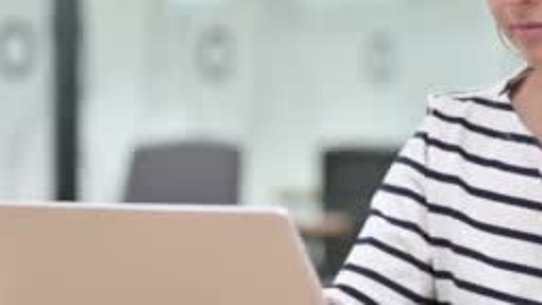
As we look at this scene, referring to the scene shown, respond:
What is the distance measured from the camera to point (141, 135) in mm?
7786

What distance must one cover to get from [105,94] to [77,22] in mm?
286

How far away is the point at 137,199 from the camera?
584 centimetres

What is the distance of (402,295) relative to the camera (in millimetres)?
2172

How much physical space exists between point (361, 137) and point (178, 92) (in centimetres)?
74

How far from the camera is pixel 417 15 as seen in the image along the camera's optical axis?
23.4ft

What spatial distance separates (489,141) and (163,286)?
66 cm

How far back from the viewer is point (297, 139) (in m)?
7.56

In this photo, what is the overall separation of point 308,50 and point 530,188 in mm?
5426

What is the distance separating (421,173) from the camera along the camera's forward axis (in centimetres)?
221

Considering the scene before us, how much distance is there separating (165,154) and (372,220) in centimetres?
362

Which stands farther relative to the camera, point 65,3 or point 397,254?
point 65,3

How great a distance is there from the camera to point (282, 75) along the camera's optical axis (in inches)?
298

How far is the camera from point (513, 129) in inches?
84.4

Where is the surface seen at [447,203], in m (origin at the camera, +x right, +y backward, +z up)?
(0.18, -2.17, -0.05)

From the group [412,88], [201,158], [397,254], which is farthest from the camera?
[412,88]

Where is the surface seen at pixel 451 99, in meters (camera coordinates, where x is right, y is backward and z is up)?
(0.19, -2.24, 0.06)

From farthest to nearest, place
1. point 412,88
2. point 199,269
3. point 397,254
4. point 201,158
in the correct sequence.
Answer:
point 412,88 → point 201,158 → point 397,254 → point 199,269

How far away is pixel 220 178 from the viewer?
5.62m

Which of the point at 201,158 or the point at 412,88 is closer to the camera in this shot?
the point at 201,158

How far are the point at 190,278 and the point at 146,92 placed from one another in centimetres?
621

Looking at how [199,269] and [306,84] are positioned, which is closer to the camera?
[199,269]

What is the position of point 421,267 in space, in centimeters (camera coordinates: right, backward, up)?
(16, -219, -12)
